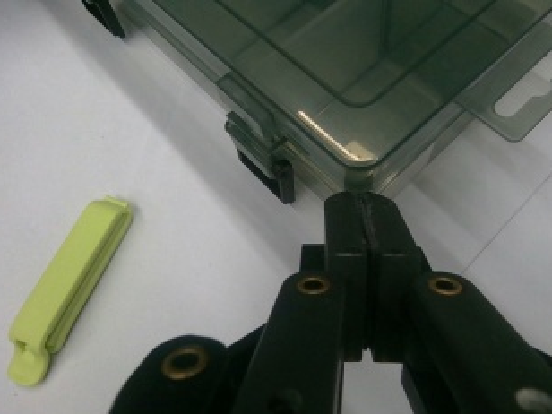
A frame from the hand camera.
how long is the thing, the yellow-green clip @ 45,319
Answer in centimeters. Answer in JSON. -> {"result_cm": 6.6}
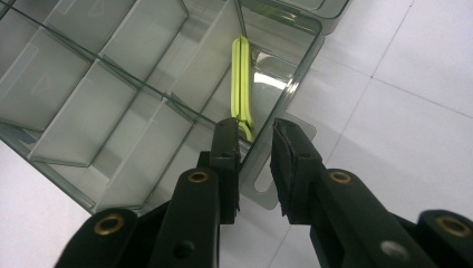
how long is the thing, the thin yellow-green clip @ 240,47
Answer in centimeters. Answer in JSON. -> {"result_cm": 5.8}
